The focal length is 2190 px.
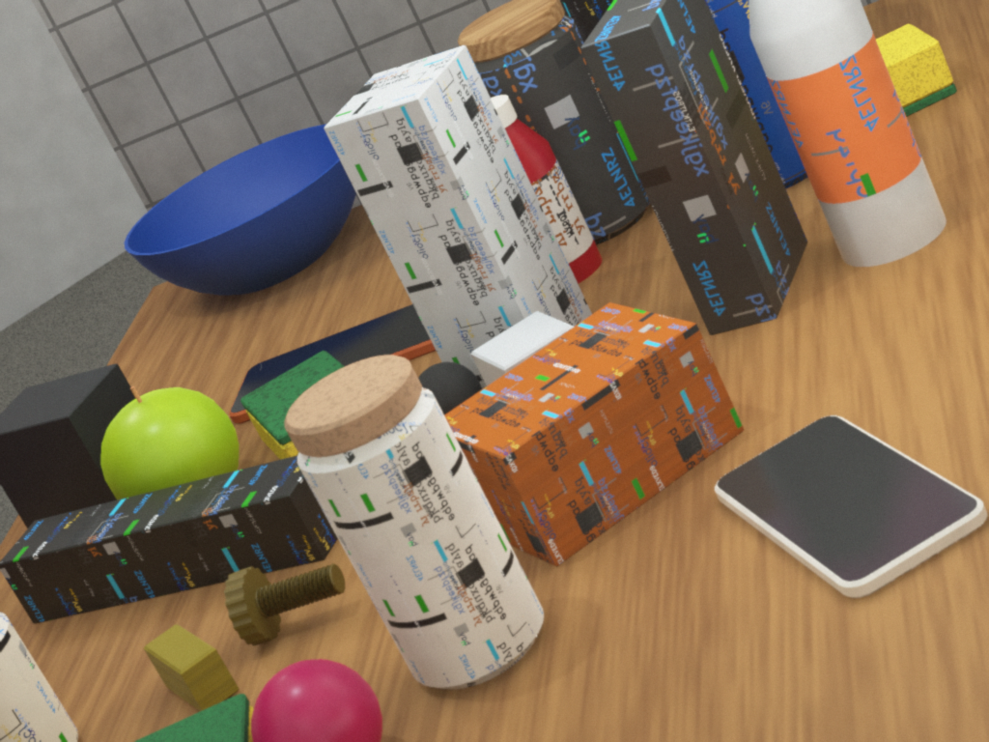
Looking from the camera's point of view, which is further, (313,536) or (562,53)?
(562,53)

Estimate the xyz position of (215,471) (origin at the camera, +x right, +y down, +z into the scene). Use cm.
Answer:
(-16.1, 5.8, 126.2)

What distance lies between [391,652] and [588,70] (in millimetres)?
472

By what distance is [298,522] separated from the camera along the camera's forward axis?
1150 mm

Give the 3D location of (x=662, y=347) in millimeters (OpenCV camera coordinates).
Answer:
(80, -11, 1049)

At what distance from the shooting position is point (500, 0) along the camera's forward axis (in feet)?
5.592

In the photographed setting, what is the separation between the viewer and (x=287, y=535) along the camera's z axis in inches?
45.57

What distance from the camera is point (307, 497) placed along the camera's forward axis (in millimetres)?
1158

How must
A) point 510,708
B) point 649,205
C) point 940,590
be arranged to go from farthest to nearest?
point 649,205 → point 510,708 → point 940,590

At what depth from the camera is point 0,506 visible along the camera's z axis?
3.493 m

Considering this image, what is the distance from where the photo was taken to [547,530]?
40.71 inches

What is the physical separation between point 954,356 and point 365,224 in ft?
2.234

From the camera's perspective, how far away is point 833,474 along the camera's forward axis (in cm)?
98.5

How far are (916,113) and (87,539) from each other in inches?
22.31

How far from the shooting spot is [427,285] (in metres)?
1.229

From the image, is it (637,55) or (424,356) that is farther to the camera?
(424,356)

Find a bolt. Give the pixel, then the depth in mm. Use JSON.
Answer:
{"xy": [269, 601], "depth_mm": 1090}

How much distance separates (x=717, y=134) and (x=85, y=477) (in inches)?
17.54
